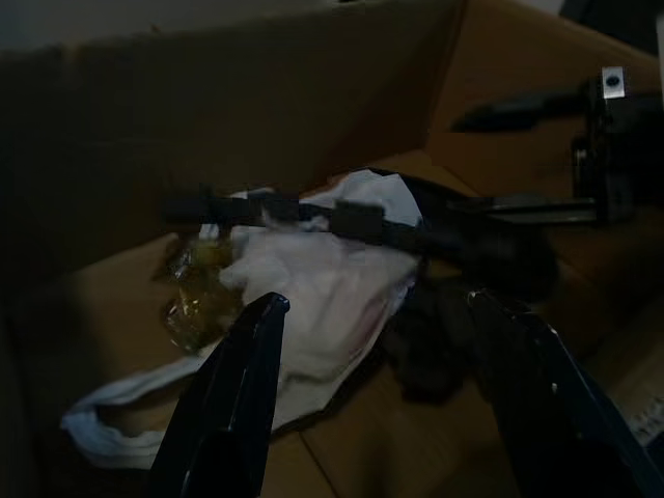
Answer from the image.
**Guess how far point 637,464 is from the lens.**
6.0 centimeters

**Give the depth of point 376,233 relative to the camera.**
27.0 centimeters

**Does this frame include the crumpled white plastic bag?**
Yep

